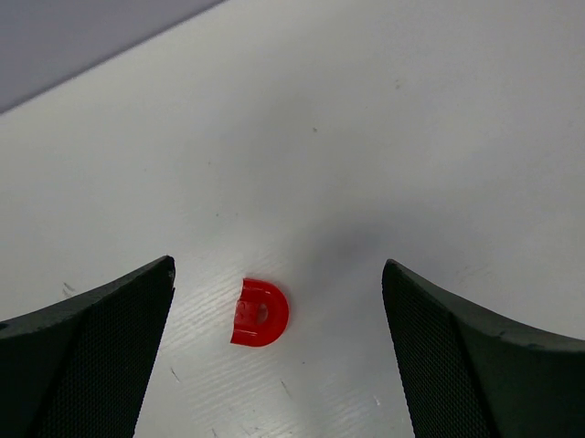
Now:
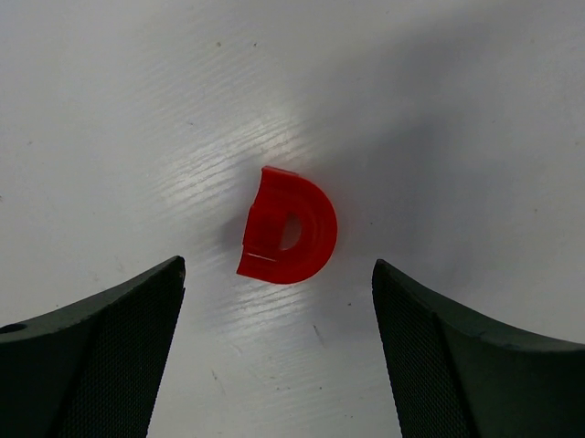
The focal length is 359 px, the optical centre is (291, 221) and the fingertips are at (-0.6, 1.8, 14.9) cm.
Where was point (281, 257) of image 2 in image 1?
[257, 329]
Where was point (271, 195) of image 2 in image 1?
[249, 293]
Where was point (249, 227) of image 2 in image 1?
[237, 313]
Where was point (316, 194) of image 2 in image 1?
[276, 292]
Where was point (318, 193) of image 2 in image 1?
[277, 292]
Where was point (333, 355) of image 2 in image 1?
[297, 403]
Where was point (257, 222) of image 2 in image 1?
[241, 309]
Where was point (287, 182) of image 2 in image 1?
[258, 285]
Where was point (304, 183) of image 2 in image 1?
[269, 286]
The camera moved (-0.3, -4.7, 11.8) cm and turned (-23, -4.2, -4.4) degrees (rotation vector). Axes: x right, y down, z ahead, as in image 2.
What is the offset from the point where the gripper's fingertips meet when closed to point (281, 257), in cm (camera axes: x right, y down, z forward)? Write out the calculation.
In image 1: (257, 329)
Lens distortion: small
Without the rotation = (257, 329) rotated by (23, 4.2, 4.4) degrees = (282, 180)
Disparity in y = 180 - 257 = -77 px
Pixels from centre = 180 - 221 = -41 px
Depth = (focal length × move down - pixels from centre × move ahead) / disparity = (359 × (-4.7) - (-41) × 11.8) / (-77) = (-1687.3 - (-483.8)) / (-77) = -1203.5 / (-77) = 15.6 cm
Right of the camera = (x - centre x) × depth / focal length = (281 - 291) × 15.6 / 359 = -0.4 cm
Down from the camera = (y - centre y) × depth / focal length = (257 - 221) × 15.6 / 359 = 1.6 cm
Offset = (right, down, depth) - fingertips = (-0.4, 1.6, 15.6) - (-0.6, 1.8, 14.9) = (0.2, -0.2, 0.7) cm
Between the fingers? maybe
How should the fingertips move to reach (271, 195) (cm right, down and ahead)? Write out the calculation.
In image 1: (249, 293)
Lens distortion: small
Without the rotation = (249, 293) rotated by (23, 4.2, 4.4) degrees = (276, 145)
Disparity in y = 145 - 195 = -50 px
Pixels from centre = 145 - 221 = -76 px
Depth = (focal length × move down - pixels from centre × move ahead) / disparity = (359 × (-4.7) - (-76) × 11.8) / (-50) = (-1687.3 - (-896.8)) / (-50) = -790.5 / (-50) = 15.8 cm
Right of the camera = (x - centre x) × depth / focal length = (271 - 291) × 15.8 / 359 = -0.9 cm
Down from the camera = (y - centre y) × depth / focal length = (195 - 221) × 15.8 / 359 = -1.1 cm
Offset = (right, down, depth) - fingertips = (-0.9, -1.1, 15.8) - (-0.6, 1.8, 14.9) = (-0.3, -2.9, 0.9) cm
Between the fingers? no
